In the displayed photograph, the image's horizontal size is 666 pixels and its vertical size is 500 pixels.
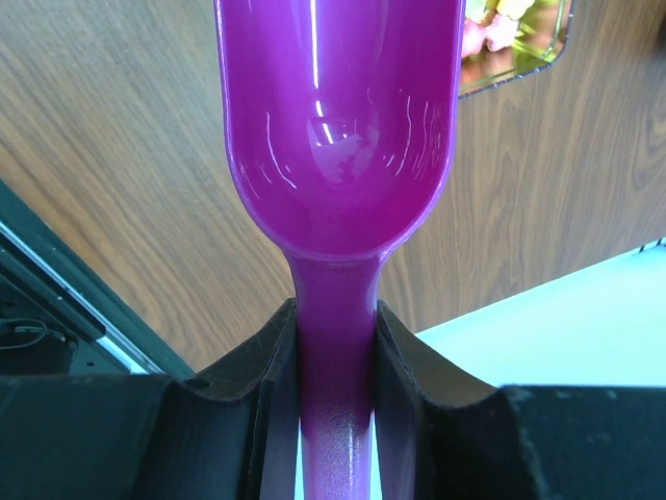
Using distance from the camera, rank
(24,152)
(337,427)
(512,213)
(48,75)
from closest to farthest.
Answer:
(337,427) < (48,75) < (24,152) < (512,213)

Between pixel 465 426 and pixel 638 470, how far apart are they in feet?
0.056

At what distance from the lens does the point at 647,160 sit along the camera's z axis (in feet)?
1.464

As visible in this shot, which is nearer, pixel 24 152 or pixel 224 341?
pixel 24 152

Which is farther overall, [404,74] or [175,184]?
[175,184]

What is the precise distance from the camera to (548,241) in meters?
0.496

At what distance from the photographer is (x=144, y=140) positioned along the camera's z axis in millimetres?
273

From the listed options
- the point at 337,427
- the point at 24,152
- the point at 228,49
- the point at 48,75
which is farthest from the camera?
the point at 24,152

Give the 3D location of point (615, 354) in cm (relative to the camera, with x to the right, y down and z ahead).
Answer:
(37.1, 13.3, 54.8)

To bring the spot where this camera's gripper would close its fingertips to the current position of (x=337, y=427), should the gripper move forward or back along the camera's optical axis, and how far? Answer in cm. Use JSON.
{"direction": "back", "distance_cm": 3.1}

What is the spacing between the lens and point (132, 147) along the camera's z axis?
27.4cm

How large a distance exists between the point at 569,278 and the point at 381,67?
60.5cm

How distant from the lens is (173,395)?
0.039 metres

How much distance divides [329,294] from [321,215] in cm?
2.1

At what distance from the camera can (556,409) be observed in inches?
1.26

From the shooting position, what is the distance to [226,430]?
5.0cm

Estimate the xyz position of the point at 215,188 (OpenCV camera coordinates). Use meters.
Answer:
(-0.096, -0.053, 0.314)

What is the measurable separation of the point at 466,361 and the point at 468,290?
0.124 metres

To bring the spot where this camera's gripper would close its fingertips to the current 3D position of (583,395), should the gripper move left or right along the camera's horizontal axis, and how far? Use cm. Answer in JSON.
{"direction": "right", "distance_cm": 2.1}

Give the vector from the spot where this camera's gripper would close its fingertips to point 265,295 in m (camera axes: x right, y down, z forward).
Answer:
(-0.075, 0.021, 0.264)

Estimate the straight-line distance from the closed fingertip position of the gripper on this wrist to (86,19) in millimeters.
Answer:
213

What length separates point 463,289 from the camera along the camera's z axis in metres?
0.513

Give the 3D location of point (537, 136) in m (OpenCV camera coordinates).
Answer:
(0.181, -0.110, 0.375)

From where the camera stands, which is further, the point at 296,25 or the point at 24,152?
the point at 24,152

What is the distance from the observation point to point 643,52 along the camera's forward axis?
344 millimetres

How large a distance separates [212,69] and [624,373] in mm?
594

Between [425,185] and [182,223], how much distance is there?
10.47 inches
